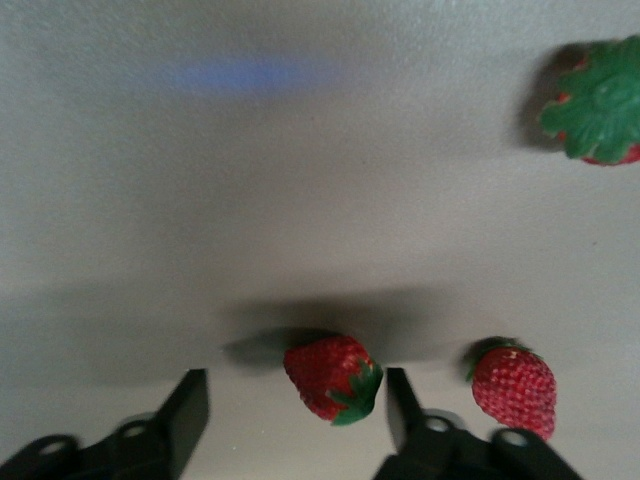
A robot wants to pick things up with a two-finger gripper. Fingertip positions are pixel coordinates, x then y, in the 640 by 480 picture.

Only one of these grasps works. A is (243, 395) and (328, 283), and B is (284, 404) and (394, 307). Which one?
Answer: B

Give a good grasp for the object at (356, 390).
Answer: [[281, 403], [398, 310]]

